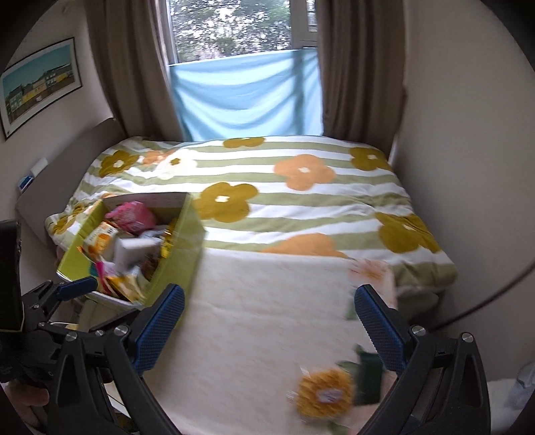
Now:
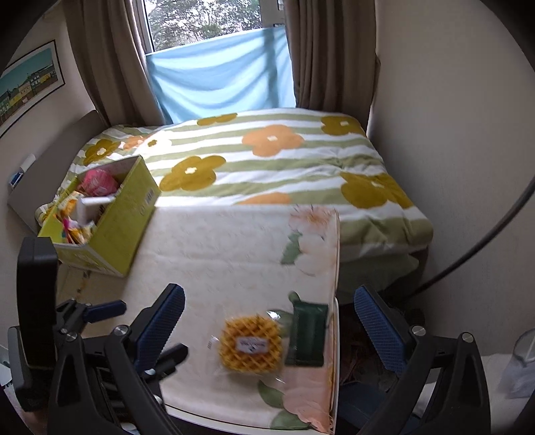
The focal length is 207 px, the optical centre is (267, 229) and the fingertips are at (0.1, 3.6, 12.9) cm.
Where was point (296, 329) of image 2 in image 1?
[364, 377]
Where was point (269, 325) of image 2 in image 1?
[342, 376]
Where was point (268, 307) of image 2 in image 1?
[337, 360]
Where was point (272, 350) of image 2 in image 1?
[345, 396]
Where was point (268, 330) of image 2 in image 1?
[343, 381]
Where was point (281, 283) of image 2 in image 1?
[348, 337]
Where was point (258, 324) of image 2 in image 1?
[335, 377]
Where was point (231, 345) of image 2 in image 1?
[311, 398]
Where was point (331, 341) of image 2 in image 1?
[387, 382]
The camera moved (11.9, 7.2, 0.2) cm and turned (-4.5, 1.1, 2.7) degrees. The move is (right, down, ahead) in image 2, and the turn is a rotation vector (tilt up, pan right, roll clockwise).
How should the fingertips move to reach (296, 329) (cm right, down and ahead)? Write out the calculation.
Match in image 1: (364, 377)
Lens distortion: too large to triangulate
Depth by eye ≈ 26.2 cm
Right of the camera ≈ 4.0 cm
Down from the camera ≈ 14.0 cm
From the fingertips = (right, down, depth) − fingertips = (4.0, 14.0, 26.2) − (0.1, 3.6, 12.9) = (3.9, 10.4, 13.3) cm
Between the fingers? no
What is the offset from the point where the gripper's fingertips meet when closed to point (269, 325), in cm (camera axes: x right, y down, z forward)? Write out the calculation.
Match in image 1: (342, 376)
Lens distortion: too large to triangulate
Depth by eye ≈ 25.6 cm
Right of the camera ≈ 0.2 cm
Down from the camera ≈ 12.9 cm
From the fingertips = (right, down, depth) − fingertips = (0.2, 12.9, 25.6) − (0.1, 3.6, 12.9) = (0.1, 9.3, 12.7) cm
Between the fingers? no
